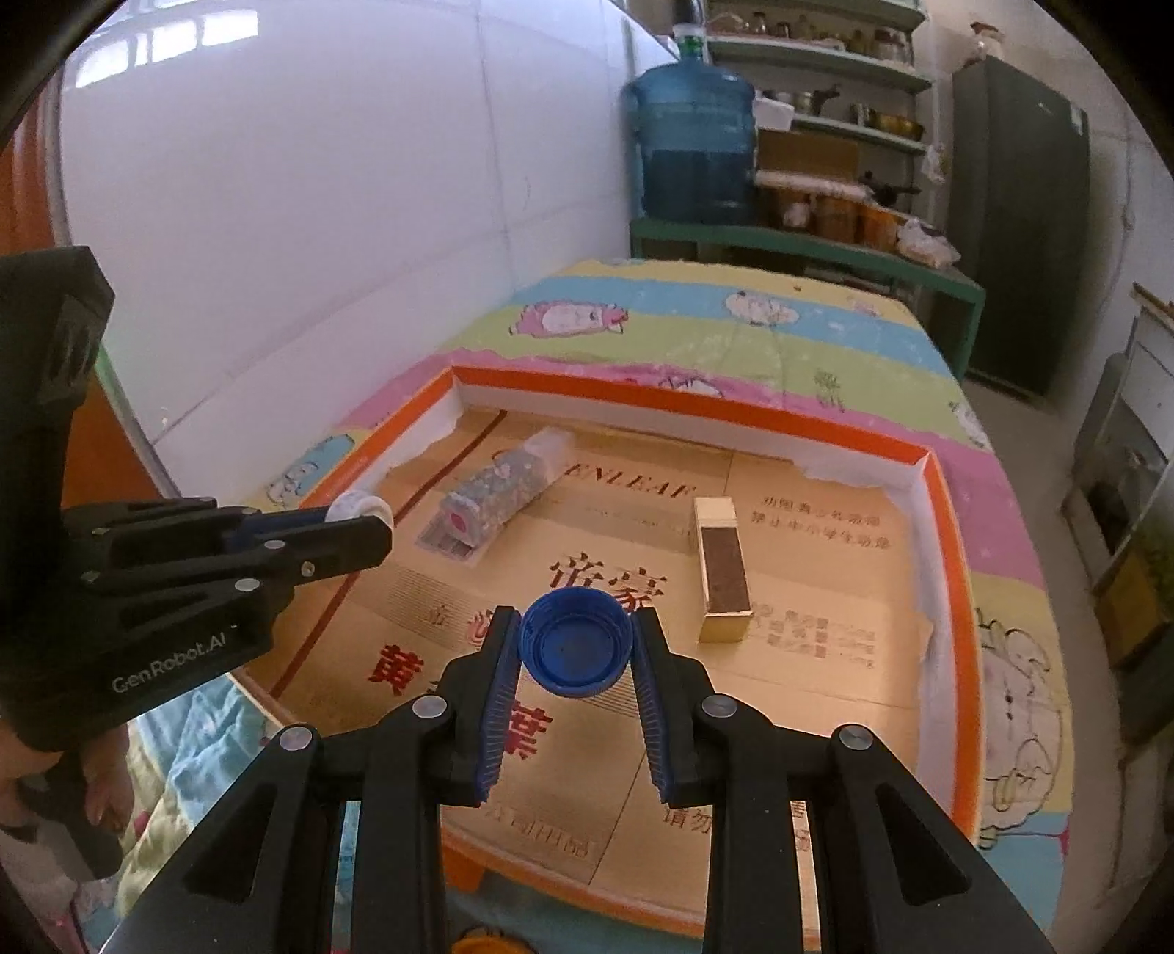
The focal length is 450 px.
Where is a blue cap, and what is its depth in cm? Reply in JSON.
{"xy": [577, 644], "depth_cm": 11.9}
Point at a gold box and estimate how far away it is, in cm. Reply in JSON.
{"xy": [723, 571], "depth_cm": 15.9}
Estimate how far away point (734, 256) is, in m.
1.306
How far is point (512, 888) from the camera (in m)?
0.101
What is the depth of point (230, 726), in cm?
13.7
